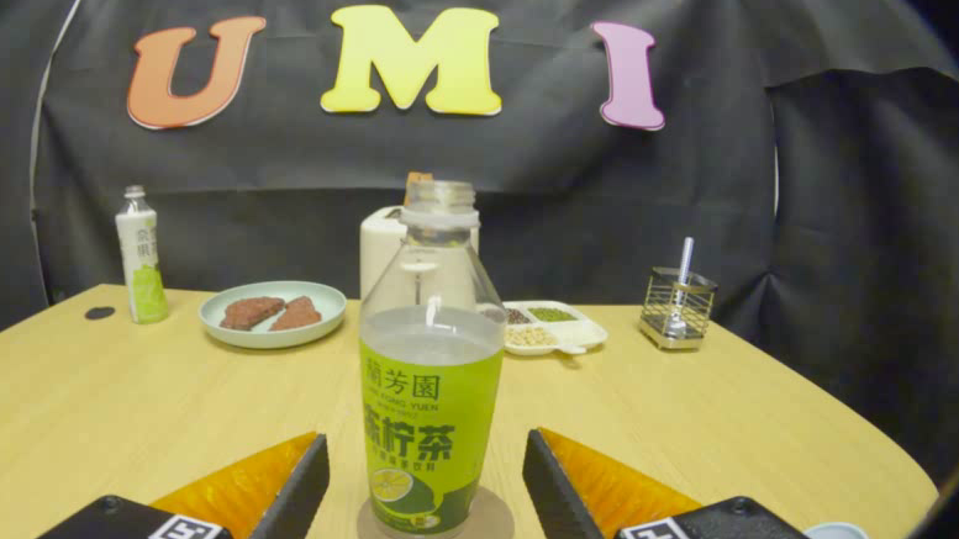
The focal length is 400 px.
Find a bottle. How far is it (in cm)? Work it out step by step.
Location: (432, 316)
Opposite edges: (361, 362), (501, 362)
Span in the image = 501 - 361 = 140 px
Physical span ≈ 5.5 cm
Distance = focal length * physical span / span in the image = 400 * 5.5 / 140 = 15.7 cm
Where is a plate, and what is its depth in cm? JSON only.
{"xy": [262, 338], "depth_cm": 40.7}
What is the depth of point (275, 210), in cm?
67.5
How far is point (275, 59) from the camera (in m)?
0.62
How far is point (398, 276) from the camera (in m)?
0.15
